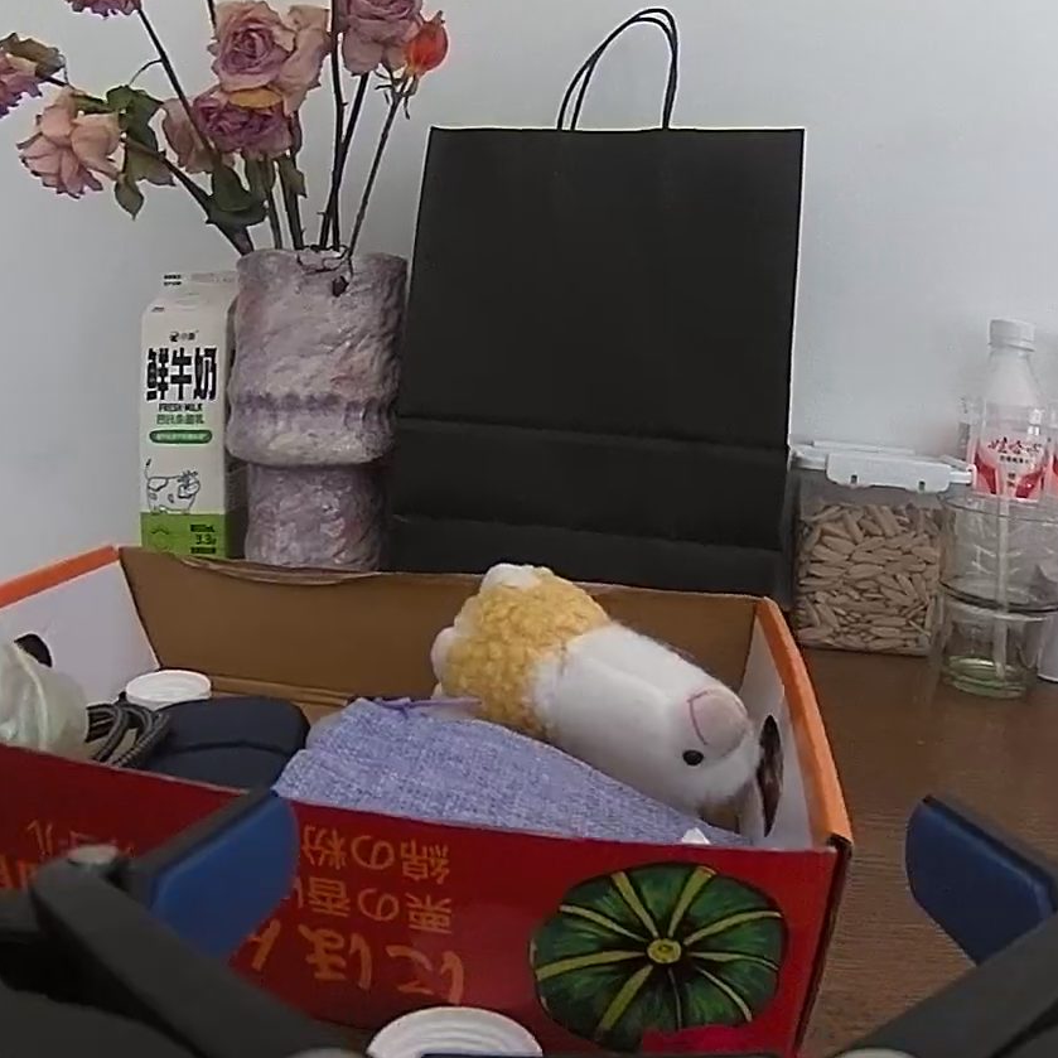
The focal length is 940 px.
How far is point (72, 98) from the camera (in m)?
0.488
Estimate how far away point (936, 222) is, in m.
0.623
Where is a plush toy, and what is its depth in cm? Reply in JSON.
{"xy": [542, 660], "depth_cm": 31.8}
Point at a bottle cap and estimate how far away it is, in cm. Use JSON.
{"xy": [445, 1030], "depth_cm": 20.4}
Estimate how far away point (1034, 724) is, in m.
0.475
